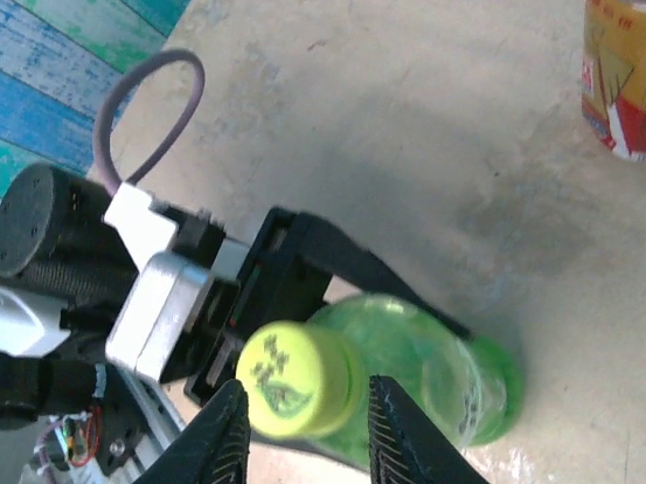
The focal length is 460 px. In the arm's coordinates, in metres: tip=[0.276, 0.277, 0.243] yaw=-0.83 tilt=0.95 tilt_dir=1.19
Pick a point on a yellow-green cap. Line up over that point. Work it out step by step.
Yellow-green cap: at (299, 371)
Going straight down, the gripper lands at: (506, 403)
Error right in the image ~ -0.012 m
Error up in the image ~ 0.007 m
Image right, in the arm's axes = (cos(yaw), sin(yaw)) = (cos(-0.83), sin(-0.83)) = (0.675, -0.738)
Image up, in the arm's axes = (-sin(yaw), cos(yaw)) = (0.738, 0.675)
Move = error right * image right + error up * image up = -0.012 * (0.675, -0.738) + 0.007 * (0.738, 0.675) = (-0.003, 0.014) m
Target = tip + move = (0.276, 0.277) + (-0.003, 0.014) = (0.273, 0.291) m
Distance to move = sqrt((-0.003)**2 + 0.014**2) = 0.014 m
Lined up already (within 0.02 m)? 0.014 < 0.02, so yes
